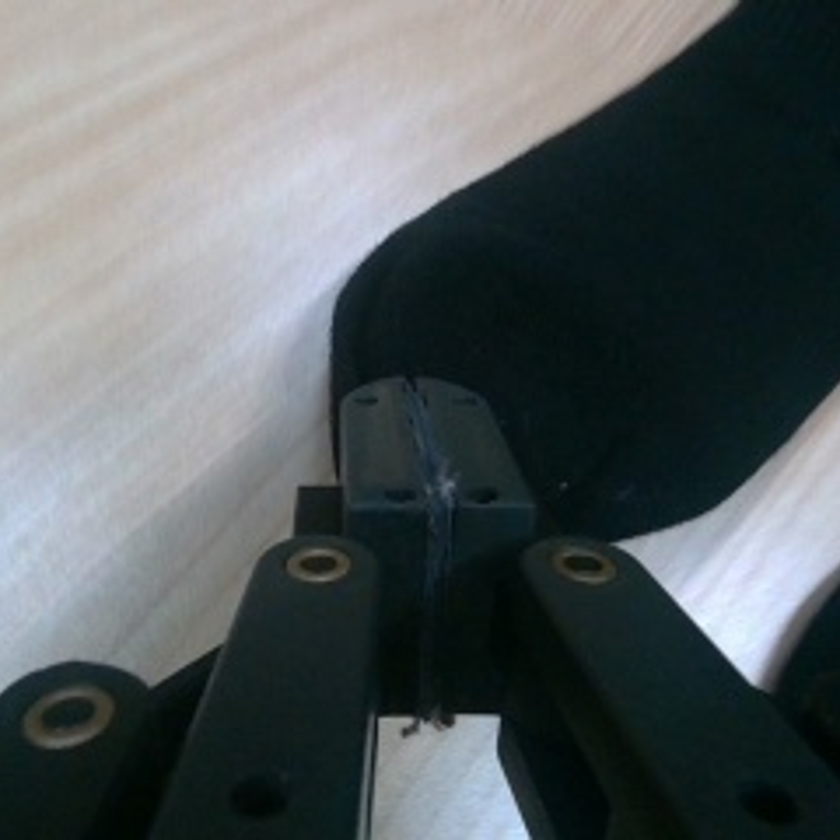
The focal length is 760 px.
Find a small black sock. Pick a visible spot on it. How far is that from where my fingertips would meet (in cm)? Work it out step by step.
Where the fingertips would meet: pixel (401, 471), depth ≈ 11.4 cm
Small black sock: pixel (652, 285), depth ≈ 15.9 cm
Ahead = object depth - fingertip depth = 15.9 - 11.4 = 4.5 cm
Right of the fingertips ≈ 5.7 cm
Down from the fingertips ≈ -3.6 cm
Distance = √(ahead² + right² + down²) = √(4.5² + 5.7² + (-3.6)²) = 8.1 cm
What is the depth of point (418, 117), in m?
0.172
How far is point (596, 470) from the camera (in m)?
0.134
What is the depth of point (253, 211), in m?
0.158
